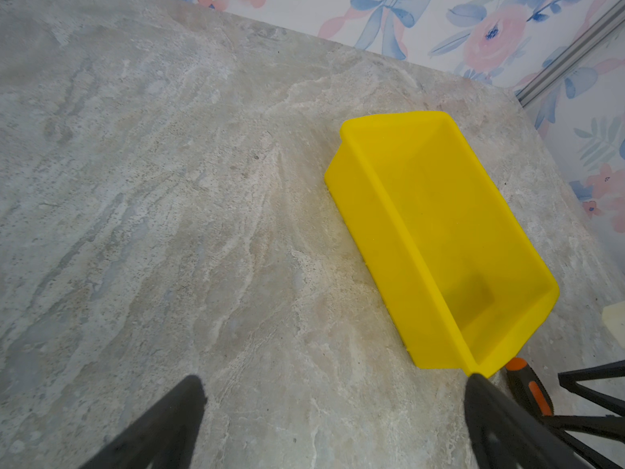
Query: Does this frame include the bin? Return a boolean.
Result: True
